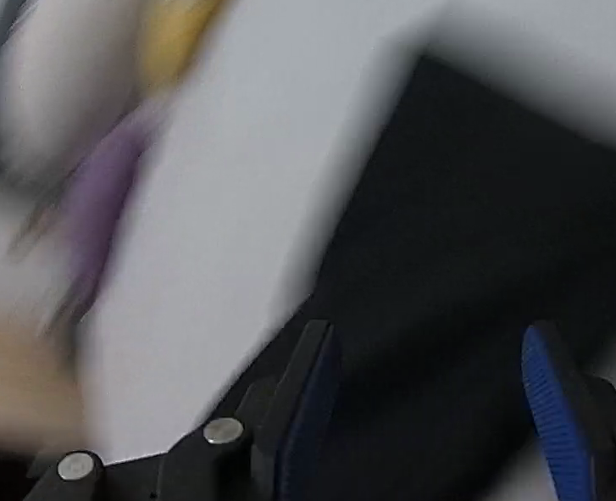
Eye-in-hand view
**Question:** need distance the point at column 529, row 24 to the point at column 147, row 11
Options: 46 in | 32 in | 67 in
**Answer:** 46 in

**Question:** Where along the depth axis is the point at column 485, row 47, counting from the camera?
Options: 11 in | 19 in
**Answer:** 11 in

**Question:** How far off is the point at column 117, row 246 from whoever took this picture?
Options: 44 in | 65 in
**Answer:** 44 in

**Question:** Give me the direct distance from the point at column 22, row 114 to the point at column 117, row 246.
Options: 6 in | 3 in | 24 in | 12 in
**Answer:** 24 in

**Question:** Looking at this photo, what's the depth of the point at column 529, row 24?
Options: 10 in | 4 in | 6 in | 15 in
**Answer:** 10 in

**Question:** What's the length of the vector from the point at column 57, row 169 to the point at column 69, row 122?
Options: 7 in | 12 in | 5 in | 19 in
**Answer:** 7 in

